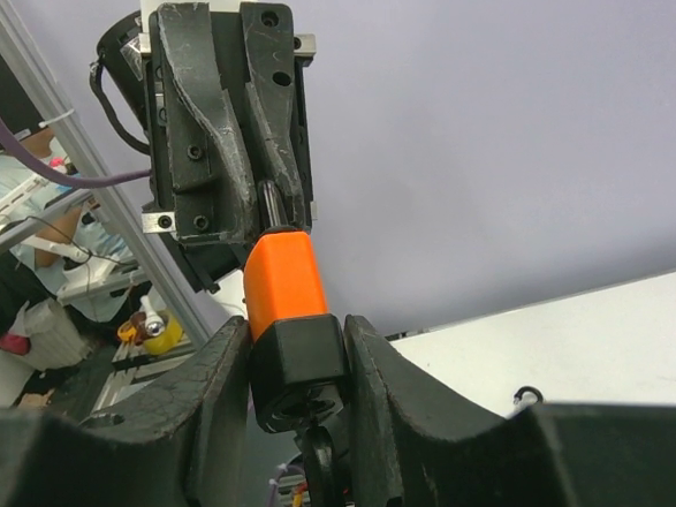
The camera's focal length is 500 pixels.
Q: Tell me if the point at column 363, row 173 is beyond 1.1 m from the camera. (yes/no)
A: No
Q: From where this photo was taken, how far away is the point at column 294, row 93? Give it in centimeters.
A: Approx. 19.3 cm
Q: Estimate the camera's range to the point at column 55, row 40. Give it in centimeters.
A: Approx. 64.3 cm
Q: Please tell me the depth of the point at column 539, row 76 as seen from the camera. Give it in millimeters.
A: Approx. 683 mm
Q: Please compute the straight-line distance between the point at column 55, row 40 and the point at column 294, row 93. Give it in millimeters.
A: Approx. 616 mm
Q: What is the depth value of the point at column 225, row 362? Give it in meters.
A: Approx. 0.101 m
